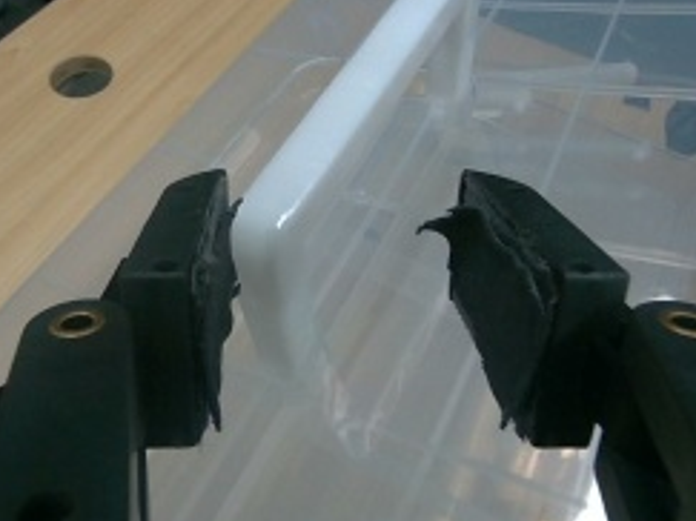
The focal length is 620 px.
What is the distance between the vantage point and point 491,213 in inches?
3.92

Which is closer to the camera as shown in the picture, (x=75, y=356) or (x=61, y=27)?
(x=75, y=356)

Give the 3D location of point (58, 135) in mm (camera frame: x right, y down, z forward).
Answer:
(-215, -93, 442)

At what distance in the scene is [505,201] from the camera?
10.1cm

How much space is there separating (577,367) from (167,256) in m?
0.06

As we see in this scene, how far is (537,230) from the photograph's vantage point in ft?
0.30

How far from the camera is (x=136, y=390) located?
66 mm

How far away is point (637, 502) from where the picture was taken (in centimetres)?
7.4

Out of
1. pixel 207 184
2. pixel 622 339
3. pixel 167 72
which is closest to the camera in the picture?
pixel 622 339

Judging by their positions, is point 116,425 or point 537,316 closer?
point 116,425

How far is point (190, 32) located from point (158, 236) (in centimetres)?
48.2

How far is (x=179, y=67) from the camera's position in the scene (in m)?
0.49

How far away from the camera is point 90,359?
0.07m

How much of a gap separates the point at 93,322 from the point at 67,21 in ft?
1.73

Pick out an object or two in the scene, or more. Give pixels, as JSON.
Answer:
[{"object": "handle", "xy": [365, 115]}]

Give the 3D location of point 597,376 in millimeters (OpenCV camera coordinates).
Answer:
(32, 15, 85)

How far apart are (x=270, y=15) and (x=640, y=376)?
0.53 metres

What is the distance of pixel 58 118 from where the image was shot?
1.478 ft
